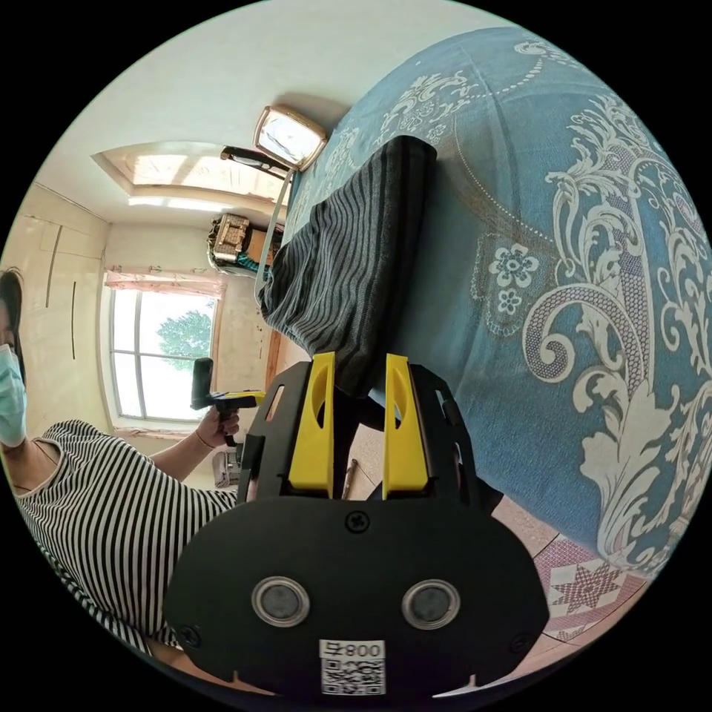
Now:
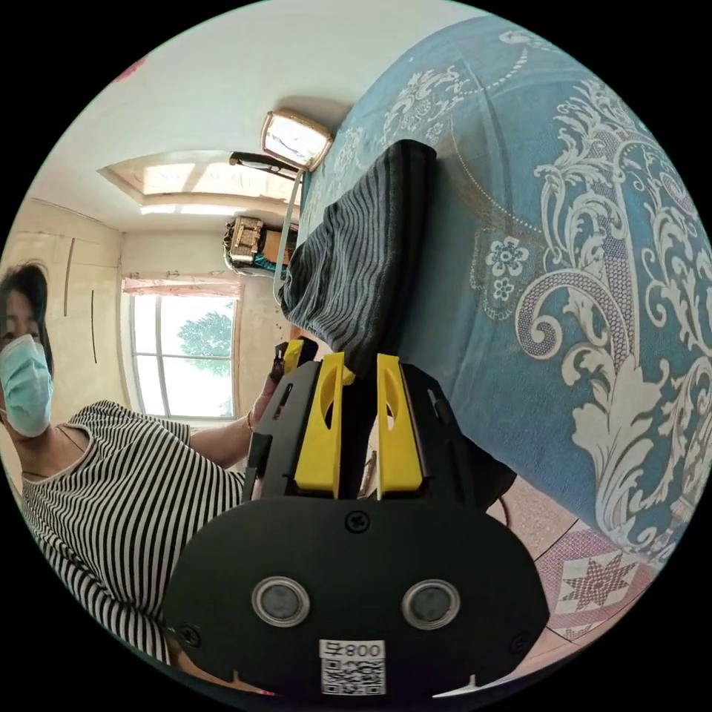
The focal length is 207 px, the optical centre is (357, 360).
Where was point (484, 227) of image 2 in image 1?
[488, 232]
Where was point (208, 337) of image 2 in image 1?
[187, 337]
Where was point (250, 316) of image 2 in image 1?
[230, 316]
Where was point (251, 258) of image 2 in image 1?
[234, 257]
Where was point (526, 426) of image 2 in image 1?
[530, 455]
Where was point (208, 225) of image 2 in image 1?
[194, 220]
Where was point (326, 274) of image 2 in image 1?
[309, 277]
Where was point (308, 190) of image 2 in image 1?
[297, 190]
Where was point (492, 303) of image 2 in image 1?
[495, 317]
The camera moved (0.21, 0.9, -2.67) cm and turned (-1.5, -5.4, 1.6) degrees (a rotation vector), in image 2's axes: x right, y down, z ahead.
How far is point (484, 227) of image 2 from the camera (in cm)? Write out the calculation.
Same point in image 1: (488, 232)
Lens distortion: too large to triangulate
Depth by eye ≈ 15.0 cm
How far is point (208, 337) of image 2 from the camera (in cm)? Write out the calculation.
Same point in image 1: (187, 337)
Lens distortion: too large to triangulate
Depth by eye ≈ 293.2 cm
